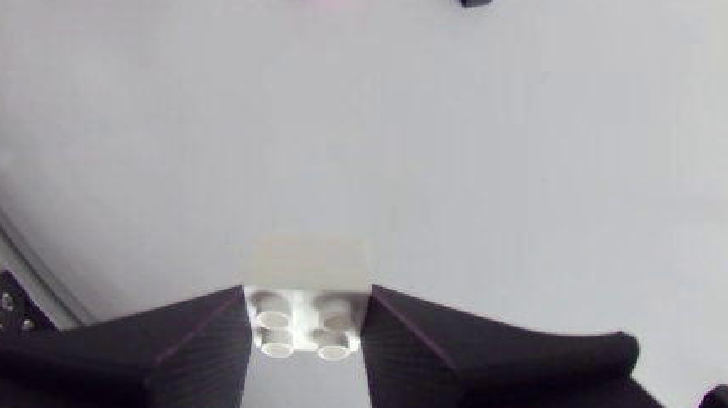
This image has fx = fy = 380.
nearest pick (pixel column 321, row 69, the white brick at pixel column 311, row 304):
The white brick at pixel column 311, row 304.
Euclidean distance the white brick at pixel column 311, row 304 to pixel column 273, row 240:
2 centimetres.
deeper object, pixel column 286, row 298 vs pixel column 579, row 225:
Pixel column 579, row 225.
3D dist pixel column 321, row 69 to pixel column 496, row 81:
11 centimetres.
